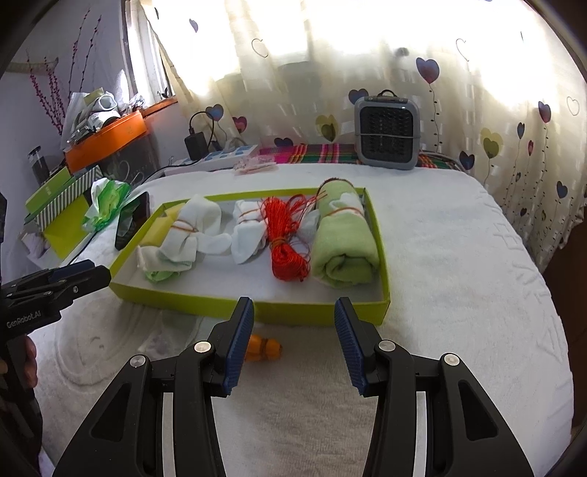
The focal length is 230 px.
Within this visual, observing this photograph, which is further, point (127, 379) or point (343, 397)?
point (343, 397)

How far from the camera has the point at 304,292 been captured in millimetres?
183

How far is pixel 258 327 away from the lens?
0.167 meters

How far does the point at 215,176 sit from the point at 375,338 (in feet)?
1.384

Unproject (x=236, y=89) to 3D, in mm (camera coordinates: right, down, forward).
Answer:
(-135, -383, 444)

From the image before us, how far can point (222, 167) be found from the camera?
0.477 m

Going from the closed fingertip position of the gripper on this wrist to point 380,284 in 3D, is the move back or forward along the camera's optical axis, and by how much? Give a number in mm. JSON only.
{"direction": "forward", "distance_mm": 27}

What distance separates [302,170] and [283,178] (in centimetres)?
4.7

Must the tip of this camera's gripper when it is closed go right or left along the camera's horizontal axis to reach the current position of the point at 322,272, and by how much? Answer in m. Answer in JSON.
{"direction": "right", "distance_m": 0.023}

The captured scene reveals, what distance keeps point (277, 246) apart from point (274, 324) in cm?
7.2

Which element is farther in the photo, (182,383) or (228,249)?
(228,249)

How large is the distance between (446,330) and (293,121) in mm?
508

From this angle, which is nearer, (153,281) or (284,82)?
(153,281)

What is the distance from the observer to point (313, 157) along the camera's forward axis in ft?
1.488

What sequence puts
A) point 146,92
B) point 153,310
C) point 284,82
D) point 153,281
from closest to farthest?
point 153,310 < point 153,281 < point 284,82 < point 146,92

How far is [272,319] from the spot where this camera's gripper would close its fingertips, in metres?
0.037

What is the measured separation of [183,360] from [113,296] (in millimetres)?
234

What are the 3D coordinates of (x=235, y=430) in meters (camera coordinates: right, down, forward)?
(-0.037, 0.120, 0.107)

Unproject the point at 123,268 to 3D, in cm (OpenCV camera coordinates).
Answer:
(-20.0, 2.6, 21.3)

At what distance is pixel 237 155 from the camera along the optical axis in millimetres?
460

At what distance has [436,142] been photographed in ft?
1.410

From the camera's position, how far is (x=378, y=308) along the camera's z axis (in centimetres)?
13.4

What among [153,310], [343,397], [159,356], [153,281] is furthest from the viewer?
[153,281]

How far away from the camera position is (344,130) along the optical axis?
0.467 m

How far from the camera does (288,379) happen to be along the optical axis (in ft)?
0.440

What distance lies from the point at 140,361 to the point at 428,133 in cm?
61.7

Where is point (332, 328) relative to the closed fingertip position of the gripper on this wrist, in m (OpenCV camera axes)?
(0.029, 0.024, 0.029)
